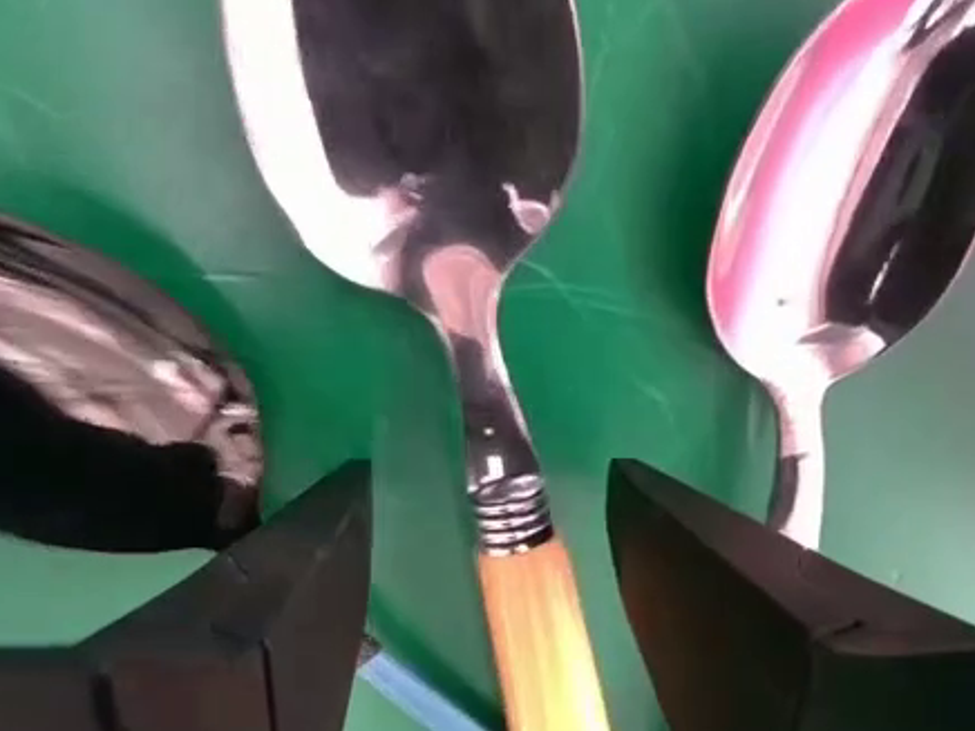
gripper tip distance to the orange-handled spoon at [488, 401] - 2 cm
